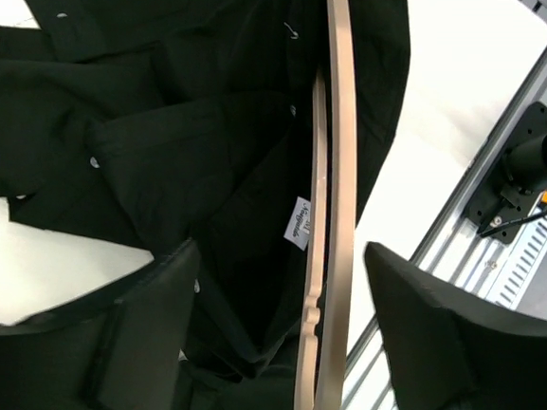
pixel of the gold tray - Gold tray not found
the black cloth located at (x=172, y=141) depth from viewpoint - 0.338 meters
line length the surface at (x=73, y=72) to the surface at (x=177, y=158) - 0.153 meters
